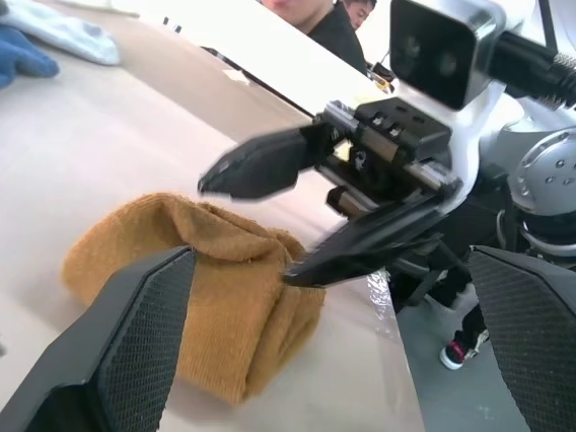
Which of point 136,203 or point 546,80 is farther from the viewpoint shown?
point 136,203

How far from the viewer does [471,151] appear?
0.183 meters

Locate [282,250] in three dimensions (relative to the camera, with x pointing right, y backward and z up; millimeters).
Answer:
(-3, -200, -18)

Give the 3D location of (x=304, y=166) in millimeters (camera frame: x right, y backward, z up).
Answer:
(8, -202, 24)

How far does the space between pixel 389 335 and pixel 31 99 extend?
269 mm

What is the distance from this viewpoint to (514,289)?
84 mm

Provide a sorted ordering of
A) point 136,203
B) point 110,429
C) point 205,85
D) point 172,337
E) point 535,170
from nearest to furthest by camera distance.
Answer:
point 110,429
point 172,337
point 136,203
point 535,170
point 205,85

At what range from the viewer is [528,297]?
0.078 m

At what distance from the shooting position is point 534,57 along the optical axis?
138 millimetres

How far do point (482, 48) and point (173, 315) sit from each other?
135 mm

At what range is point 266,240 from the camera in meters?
0.197

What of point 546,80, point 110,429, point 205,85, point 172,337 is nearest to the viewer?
point 110,429

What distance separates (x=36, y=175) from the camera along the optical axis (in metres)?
0.194

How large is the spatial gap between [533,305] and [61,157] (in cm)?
22.5

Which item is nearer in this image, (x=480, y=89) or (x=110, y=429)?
(x=110, y=429)

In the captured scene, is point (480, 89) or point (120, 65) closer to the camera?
point (480, 89)

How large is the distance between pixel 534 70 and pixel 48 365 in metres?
0.162

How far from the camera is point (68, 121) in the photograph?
0.825 ft

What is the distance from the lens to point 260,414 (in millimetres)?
155

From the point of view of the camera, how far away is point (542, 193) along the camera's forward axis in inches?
9.36

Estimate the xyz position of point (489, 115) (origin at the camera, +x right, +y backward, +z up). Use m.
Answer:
(0.089, -0.178, 0.045)

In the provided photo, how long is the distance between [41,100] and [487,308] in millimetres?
275

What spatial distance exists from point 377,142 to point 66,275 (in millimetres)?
136
